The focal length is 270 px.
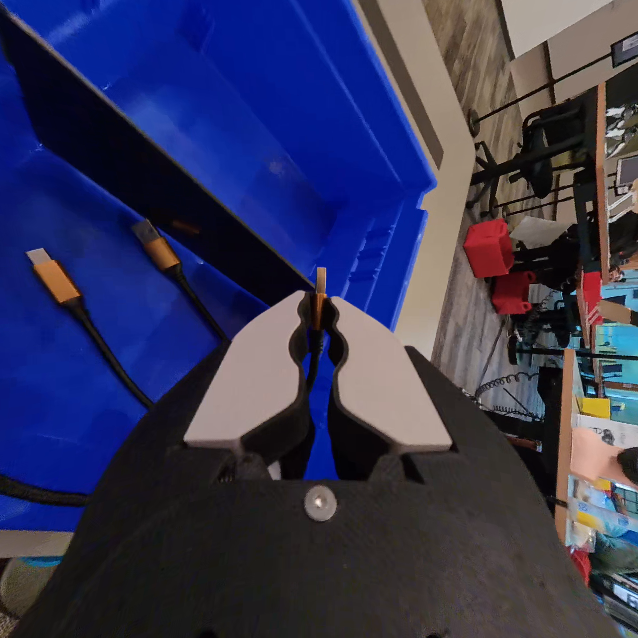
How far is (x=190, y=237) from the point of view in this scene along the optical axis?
0.168m

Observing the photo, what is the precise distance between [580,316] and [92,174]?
361.7cm

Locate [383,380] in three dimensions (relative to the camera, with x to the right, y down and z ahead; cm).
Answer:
(1.9, 1.8, 8.0)

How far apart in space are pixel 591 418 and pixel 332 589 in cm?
178.2

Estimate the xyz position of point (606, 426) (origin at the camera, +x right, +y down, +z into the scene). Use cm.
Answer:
(128.7, 48.1, 119.7)

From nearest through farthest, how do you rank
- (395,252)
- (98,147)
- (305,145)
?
1. (98,147)
2. (395,252)
3. (305,145)

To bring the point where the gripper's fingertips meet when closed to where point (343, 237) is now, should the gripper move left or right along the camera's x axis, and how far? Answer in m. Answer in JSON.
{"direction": "right", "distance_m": 0.024}

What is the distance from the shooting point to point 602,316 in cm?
271.9

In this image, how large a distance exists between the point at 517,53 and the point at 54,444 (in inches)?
207.46

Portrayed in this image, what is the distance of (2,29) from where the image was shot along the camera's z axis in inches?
3.22

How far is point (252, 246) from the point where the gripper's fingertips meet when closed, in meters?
0.048

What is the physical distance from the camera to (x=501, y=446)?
0.208 ft

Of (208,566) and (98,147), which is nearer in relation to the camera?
(208,566)

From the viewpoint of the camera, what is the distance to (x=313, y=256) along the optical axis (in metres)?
0.267

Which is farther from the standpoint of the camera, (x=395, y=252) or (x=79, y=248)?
(x=395, y=252)

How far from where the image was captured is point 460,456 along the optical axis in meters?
0.061

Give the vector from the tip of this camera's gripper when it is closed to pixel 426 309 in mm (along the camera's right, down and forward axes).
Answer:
(173, -5, 286)

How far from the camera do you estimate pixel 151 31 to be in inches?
6.39

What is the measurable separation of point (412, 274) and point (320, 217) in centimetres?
19.3

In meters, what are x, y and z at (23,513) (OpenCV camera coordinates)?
(-0.114, 0.075, 0.103)

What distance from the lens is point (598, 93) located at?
1.657 metres

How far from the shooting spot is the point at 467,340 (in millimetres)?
2420

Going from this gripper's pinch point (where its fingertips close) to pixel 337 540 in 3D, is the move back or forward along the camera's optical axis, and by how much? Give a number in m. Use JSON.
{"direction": "back", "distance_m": 0.099}

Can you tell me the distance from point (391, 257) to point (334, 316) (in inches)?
4.65

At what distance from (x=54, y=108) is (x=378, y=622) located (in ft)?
0.609

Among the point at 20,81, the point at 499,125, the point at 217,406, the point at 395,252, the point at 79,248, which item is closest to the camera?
the point at 217,406

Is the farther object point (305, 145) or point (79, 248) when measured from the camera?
point (305, 145)
